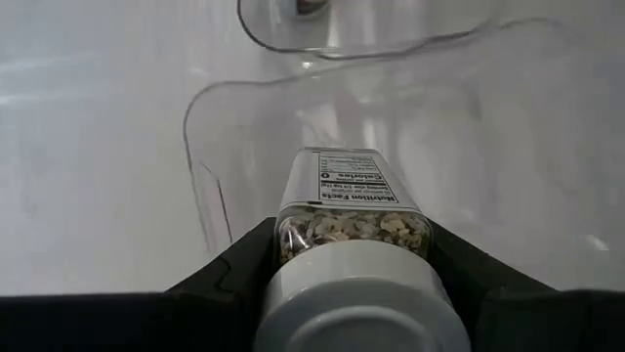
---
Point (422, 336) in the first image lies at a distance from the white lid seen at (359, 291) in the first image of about 0.016 metres.
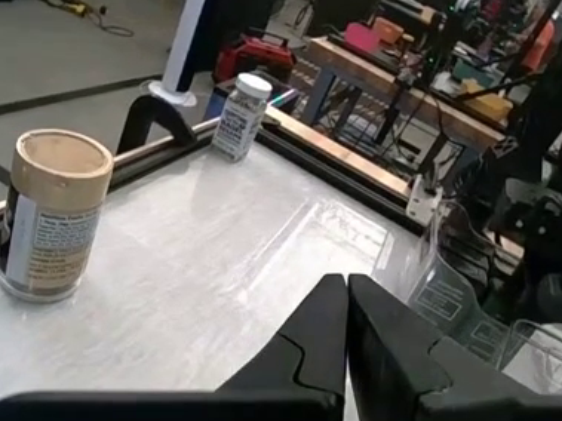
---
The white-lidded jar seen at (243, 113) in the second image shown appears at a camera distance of 0.620 metres.
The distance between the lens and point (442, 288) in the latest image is 0.470 metres.
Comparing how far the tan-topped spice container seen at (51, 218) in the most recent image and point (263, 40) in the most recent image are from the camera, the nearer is the tan-topped spice container seen at (51, 218) in the most recent image.
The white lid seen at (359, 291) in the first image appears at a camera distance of 0.061 metres.
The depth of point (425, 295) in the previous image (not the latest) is 0.060 metres.
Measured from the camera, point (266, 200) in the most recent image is 0.604 metres away.
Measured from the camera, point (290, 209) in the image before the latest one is 0.084 metres away.
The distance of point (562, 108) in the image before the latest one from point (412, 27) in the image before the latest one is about 0.170 metres.
